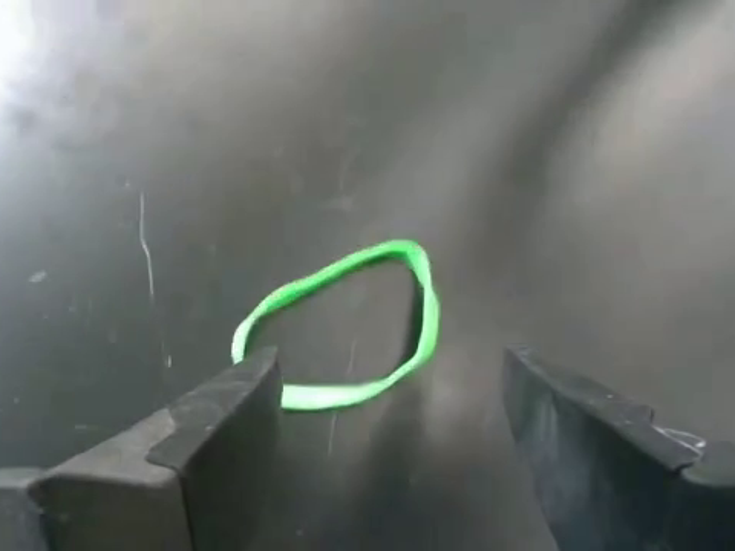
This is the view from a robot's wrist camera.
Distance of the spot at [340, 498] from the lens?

~14.1 centimetres

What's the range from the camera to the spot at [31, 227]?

~15.3 centimetres

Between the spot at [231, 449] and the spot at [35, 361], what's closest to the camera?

the spot at [231, 449]

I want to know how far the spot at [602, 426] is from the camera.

~7.1 centimetres

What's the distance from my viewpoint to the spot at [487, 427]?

~15.4 centimetres

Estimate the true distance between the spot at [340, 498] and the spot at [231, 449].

~7.9 centimetres

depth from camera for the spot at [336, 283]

~16.1 centimetres

